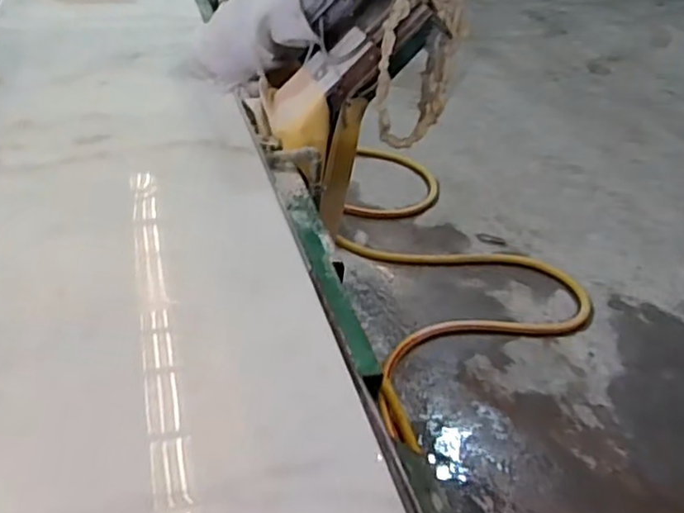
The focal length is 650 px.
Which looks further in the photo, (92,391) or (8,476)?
(92,391)

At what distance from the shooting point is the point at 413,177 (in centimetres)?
259.5

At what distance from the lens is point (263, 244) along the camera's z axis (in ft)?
3.780

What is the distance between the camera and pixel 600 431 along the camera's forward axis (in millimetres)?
1816

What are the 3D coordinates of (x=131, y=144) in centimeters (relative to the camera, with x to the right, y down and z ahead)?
(-41.3, -22.0, 122.4)

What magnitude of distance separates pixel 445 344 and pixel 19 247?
1317mm

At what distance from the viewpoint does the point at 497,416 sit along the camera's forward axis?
6.009ft

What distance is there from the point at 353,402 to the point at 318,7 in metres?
0.955

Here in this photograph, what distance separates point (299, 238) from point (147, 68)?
0.790 meters

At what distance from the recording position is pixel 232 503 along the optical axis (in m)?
0.698

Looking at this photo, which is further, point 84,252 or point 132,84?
point 132,84

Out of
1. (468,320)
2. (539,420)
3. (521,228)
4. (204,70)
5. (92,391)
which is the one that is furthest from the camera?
(521,228)

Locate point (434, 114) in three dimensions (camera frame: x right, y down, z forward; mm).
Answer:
(215, -342, 1525)

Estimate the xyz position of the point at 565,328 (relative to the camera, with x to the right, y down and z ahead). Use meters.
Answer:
(0.672, 0.207, 2.064)

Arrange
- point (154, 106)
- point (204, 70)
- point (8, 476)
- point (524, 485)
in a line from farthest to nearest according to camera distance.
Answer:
1. point (524, 485)
2. point (204, 70)
3. point (154, 106)
4. point (8, 476)

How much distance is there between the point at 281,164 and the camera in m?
1.349

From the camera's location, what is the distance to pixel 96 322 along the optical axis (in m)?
0.853

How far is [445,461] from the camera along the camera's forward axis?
1.721 m

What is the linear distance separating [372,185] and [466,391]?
0.994 meters

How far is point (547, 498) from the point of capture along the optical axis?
1.634 m

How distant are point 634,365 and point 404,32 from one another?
1219 mm

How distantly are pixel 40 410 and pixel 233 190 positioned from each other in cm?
55.5

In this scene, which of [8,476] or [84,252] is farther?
[84,252]
